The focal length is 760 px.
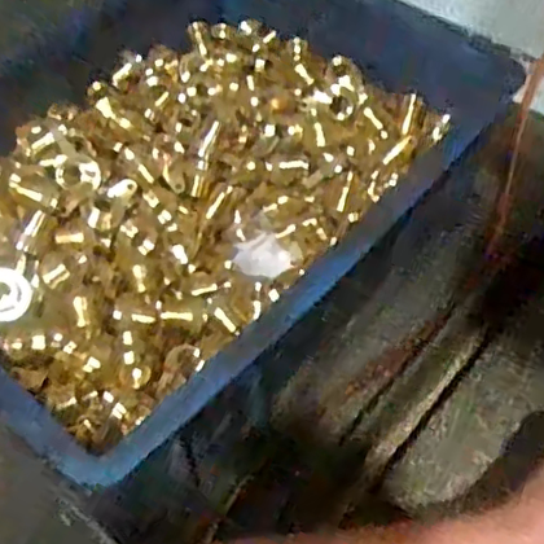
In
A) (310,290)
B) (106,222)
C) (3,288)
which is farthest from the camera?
(106,222)

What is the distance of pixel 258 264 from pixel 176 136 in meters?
0.122

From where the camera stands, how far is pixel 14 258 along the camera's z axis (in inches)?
19.72

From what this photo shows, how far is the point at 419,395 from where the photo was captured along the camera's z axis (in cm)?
50.7

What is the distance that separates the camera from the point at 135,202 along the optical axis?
55.6 cm

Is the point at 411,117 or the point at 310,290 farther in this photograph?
the point at 411,117

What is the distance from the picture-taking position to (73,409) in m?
0.443

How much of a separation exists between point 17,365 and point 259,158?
25.1 centimetres

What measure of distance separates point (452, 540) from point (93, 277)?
0.991ft

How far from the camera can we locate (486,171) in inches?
23.50

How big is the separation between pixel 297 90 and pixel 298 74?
23 millimetres

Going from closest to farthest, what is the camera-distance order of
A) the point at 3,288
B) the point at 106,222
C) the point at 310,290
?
the point at 310,290 < the point at 3,288 < the point at 106,222

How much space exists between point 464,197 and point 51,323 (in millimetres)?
327

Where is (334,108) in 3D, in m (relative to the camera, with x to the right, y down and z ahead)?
(0.050, -0.132, 0.611)

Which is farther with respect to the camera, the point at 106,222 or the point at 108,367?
the point at 106,222

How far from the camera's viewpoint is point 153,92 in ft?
1.959

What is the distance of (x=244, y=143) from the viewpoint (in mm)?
595

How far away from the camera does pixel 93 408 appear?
0.447 meters

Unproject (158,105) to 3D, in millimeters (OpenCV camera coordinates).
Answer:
(-88, -129, 579)

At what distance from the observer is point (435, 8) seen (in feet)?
4.673

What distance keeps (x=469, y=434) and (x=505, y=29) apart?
3.815 ft

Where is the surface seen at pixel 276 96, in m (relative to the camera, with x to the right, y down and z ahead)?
(0.003, -0.136, 0.586)

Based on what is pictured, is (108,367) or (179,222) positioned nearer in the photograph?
(108,367)
